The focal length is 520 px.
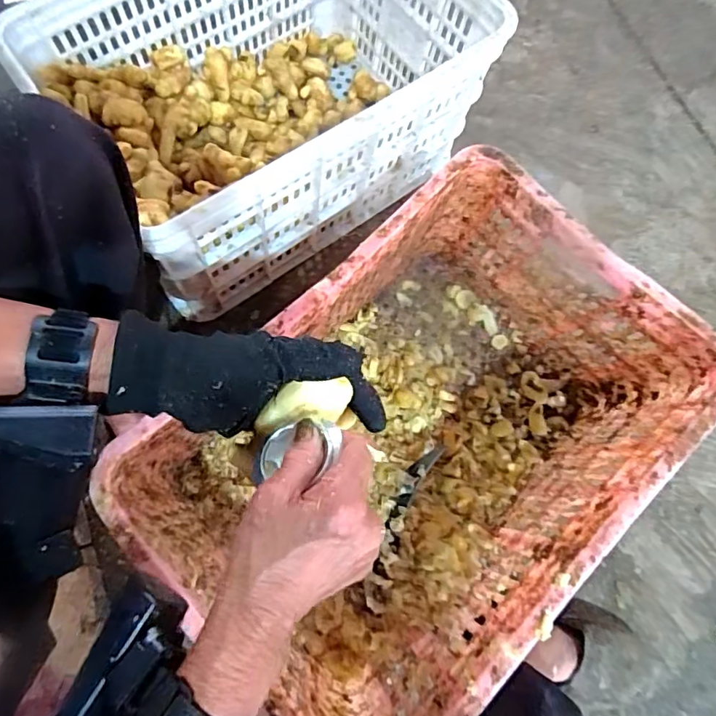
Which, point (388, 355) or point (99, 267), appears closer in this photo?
point (99, 267)

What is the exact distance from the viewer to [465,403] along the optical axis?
74.5 cm

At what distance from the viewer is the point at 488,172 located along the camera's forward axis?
0.564m

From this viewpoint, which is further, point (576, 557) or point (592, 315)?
point (592, 315)

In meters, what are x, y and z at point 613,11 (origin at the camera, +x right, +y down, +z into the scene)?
(0.473, -0.651, 0.941)

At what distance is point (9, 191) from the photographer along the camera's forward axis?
31.2 centimetres

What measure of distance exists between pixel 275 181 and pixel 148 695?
0.446 metres

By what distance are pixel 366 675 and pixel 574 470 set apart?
324 millimetres

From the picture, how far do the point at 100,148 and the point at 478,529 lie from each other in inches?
21.17

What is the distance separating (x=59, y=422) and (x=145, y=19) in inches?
23.55

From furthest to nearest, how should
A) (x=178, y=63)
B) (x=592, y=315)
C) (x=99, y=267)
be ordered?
(x=178, y=63)
(x=592, y=315)
(x=99, y=267)

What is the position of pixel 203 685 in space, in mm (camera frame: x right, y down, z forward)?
(-76, 155, 261)

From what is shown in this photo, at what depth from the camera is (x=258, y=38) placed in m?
0.774

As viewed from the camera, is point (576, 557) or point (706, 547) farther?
point (706, 547)

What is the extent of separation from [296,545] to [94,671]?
118 millimetres

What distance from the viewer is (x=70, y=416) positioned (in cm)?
29.9

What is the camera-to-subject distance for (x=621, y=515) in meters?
0.481

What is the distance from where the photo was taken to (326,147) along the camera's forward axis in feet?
1.751

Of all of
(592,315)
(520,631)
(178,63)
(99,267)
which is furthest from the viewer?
(178,63)

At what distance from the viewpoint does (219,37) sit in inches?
28.43

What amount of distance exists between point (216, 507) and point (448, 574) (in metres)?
0.275

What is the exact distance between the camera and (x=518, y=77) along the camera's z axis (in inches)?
35.56

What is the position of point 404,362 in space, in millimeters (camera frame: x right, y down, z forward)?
(62, 2, 749)
